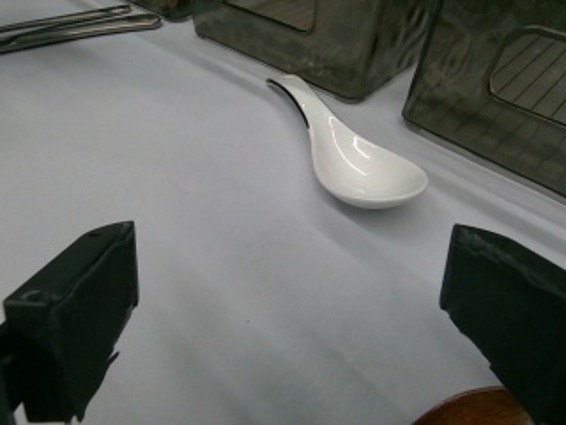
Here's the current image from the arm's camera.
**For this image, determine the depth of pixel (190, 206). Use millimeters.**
Roughly 171 mm.

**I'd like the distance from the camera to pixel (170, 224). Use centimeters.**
Roughly 16.4 cm.

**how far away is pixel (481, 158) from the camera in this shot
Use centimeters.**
Roughly 19.6 cm.

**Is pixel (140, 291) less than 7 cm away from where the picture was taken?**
No.

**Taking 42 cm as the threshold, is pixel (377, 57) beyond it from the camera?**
No.

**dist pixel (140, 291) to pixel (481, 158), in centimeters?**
Roughly 17.0 cm.

